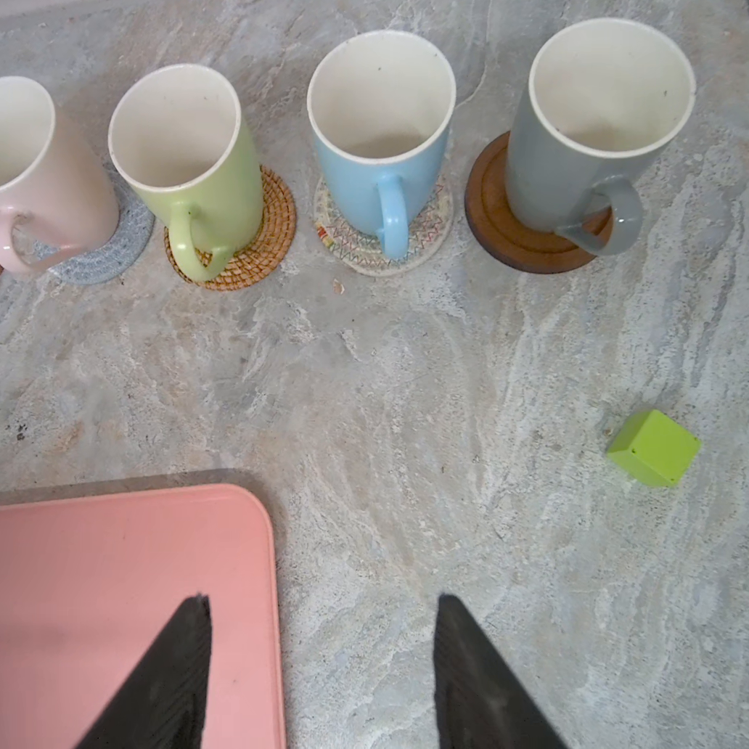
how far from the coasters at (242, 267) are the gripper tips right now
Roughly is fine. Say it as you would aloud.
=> twelve inches
